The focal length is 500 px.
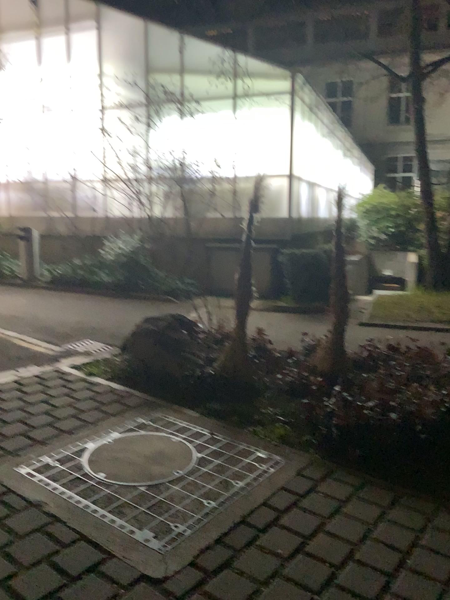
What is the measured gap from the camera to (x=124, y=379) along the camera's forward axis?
4270mm

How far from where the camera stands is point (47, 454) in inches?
119

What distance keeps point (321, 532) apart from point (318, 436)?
92 cm

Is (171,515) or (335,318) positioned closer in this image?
(171,515)

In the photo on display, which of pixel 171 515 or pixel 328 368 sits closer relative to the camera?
pixel 171 515

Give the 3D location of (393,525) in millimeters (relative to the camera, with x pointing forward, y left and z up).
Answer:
(2479, -842, -1149)

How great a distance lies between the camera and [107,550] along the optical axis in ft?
7.19

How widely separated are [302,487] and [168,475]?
754mm

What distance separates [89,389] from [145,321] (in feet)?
2.76

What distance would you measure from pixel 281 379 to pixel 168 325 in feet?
3.67

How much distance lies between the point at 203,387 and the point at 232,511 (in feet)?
5.53

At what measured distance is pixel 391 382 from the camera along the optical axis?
10.9 feet

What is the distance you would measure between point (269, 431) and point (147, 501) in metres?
1.19

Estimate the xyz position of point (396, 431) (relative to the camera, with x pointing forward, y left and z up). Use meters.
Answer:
(3.35, -1.15, -0.92)

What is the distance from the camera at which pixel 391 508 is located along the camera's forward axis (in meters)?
2.62

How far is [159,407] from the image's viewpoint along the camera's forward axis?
12.6ft

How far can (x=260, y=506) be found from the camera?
8.52 ft

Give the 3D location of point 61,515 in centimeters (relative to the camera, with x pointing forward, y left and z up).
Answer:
(242, 79, -108)

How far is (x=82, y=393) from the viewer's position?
4023 mm

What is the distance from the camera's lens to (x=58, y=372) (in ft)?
14.5
